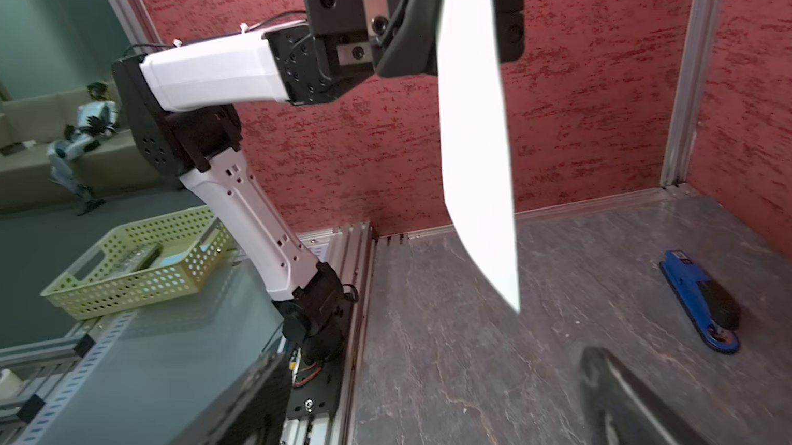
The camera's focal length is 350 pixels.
> Before I pick it up, is the blue stapler wider than 4 cm? Write 1 for yes and 0 for no.
1
